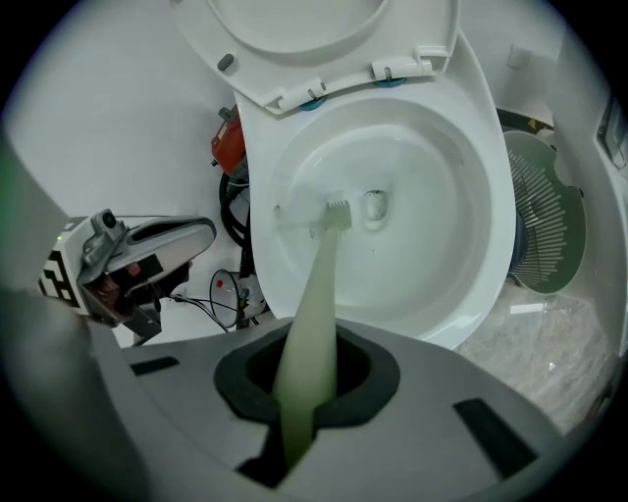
Depth estimate for pixel column 433, row 143, please. I need it in millimetres. -> 171
closer to camera: pixel column 369, row 279 or pixel column 387, row 299? -> pixel column 387, row 299
Which one is closer up, pixel column 449, row 275 or pixel column 430, row 192? -> pixel column 449, row 275
From this vantage point, how far off is pixel column 261, row 302, in millimetres? -> 604
